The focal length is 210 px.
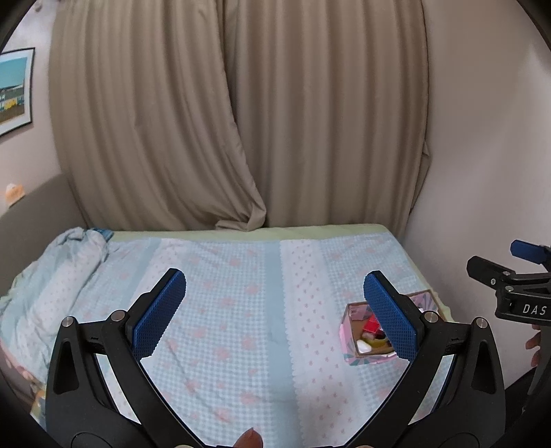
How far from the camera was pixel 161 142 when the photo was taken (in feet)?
2.811

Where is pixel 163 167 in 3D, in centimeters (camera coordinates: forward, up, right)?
(92.0, 22.8, -54.5)

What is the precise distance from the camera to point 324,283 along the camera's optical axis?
2.419 ft

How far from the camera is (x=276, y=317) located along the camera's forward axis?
0.625 metres

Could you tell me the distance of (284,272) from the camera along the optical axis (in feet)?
2.630

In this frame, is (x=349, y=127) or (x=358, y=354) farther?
(x=349, y=127)

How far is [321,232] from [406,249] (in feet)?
1.803

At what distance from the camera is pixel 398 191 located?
97.2 cm

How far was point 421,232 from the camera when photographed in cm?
91.2

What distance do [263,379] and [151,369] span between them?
335 millimetres

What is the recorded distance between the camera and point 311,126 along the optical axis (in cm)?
85.7

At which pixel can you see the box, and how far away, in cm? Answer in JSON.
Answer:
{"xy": [351, 331], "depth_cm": 46.9}

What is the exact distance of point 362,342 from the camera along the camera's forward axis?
491 mm

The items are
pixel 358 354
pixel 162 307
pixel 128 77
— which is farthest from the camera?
pixel 128 77

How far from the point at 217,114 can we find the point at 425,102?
923 millimetres

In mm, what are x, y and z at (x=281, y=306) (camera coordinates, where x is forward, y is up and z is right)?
(663, -313, 24)

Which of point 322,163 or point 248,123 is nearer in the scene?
point 248,123

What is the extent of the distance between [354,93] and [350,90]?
0.022 meters
